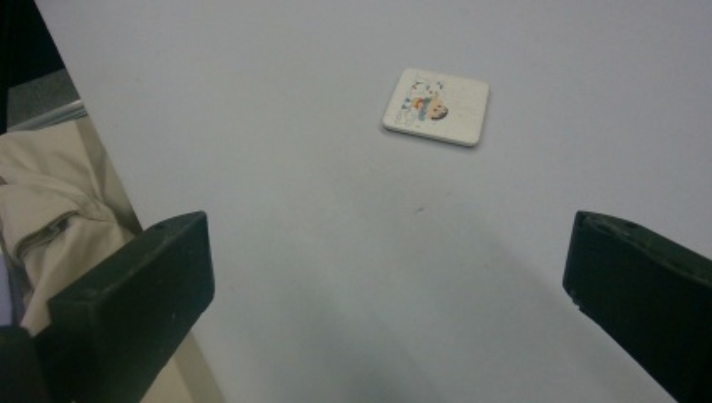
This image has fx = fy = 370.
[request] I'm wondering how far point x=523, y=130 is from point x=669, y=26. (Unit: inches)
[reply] 6.6 inches
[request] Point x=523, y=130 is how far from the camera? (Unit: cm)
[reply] 21.7 centimeters
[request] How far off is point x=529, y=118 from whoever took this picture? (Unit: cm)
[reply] 22.2 centimeters
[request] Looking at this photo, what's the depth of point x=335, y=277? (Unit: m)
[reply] 0.171 meters
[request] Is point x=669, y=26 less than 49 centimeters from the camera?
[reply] yep
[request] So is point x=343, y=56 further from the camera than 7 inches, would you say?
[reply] yep
